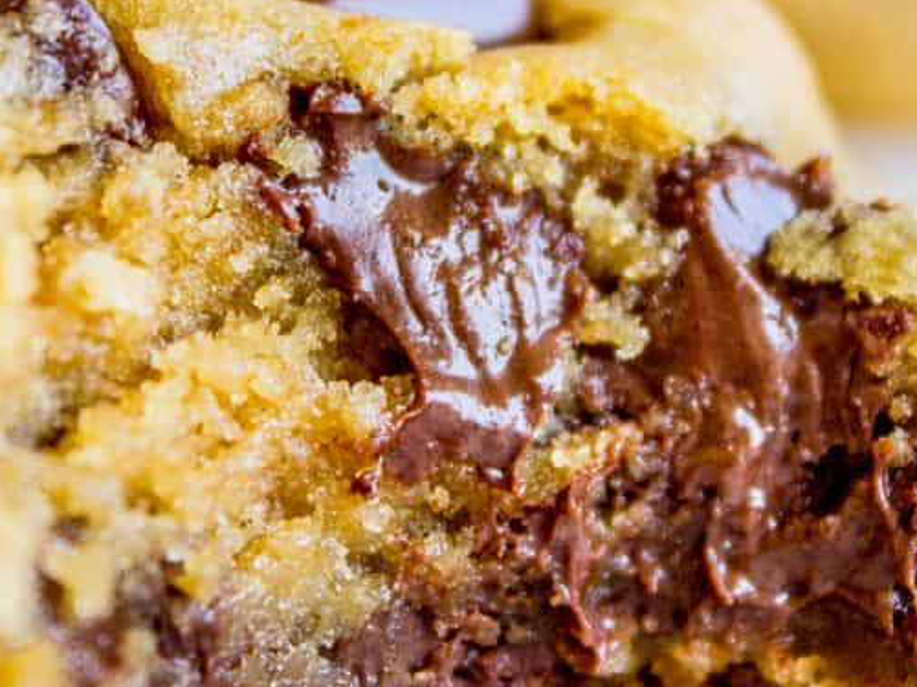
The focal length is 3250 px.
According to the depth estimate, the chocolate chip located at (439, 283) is 0.13 m from the camera.
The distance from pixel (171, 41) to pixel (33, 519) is 0.02 m.
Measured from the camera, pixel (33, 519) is 0.12 m away.
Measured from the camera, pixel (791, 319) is 0.13 m away.
